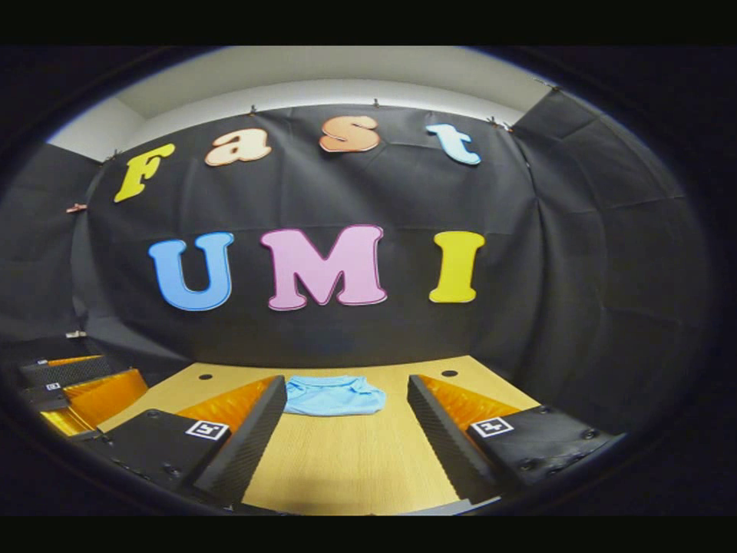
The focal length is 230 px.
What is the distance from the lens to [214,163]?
61.6cm

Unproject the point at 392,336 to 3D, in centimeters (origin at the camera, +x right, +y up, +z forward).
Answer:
(8.9, -23.6, 80.0)

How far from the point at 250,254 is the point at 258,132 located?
565mm

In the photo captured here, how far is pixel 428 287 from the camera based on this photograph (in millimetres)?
781

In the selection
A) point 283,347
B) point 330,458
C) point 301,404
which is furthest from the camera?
point 283,347

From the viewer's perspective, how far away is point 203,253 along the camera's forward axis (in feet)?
2.170

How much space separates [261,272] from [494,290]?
861 millimetres

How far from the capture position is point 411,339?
0.813 m

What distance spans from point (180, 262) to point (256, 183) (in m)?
0.413

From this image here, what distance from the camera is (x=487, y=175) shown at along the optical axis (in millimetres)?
722

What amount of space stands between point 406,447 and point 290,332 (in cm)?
56.9

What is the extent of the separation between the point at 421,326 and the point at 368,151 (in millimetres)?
711

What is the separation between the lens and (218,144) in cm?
60.0

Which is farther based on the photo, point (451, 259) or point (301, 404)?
point (451, 259)

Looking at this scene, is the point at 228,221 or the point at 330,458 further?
the point at 228,221

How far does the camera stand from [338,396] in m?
0.618

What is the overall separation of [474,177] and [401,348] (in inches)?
30.96

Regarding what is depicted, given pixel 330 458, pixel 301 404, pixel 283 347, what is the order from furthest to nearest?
pixel 283 347
pixel 301 404
pixel 330 458

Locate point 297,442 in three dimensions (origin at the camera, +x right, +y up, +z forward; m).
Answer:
(-0.151, -0.429, 0.378)

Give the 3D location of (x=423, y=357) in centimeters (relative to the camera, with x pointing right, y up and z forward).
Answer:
(22.2, -35.2, 84.1)

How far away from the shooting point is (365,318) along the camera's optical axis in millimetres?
771

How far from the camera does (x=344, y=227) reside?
70.1 centimetres

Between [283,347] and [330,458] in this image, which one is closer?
[330,458]
